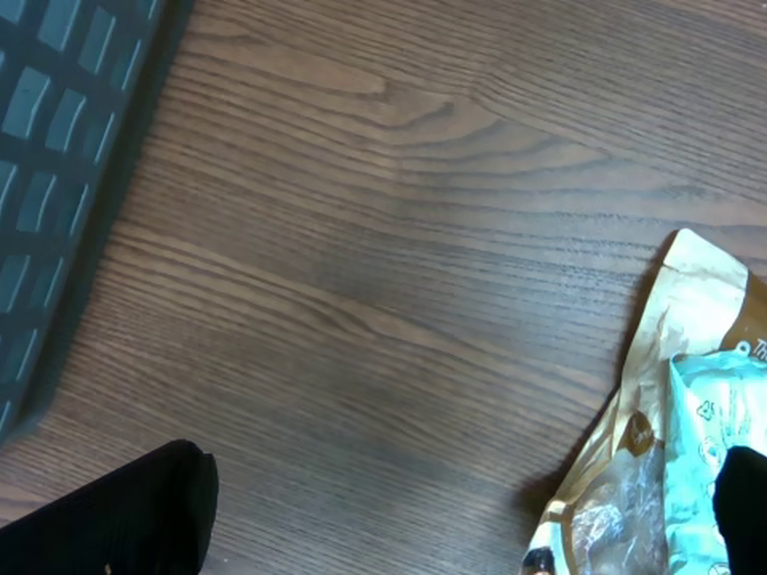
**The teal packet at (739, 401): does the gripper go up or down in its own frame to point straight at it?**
down

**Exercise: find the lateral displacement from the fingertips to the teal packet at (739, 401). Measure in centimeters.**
right by 13.1 cm

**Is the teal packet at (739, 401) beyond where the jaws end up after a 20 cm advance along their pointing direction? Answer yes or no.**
no

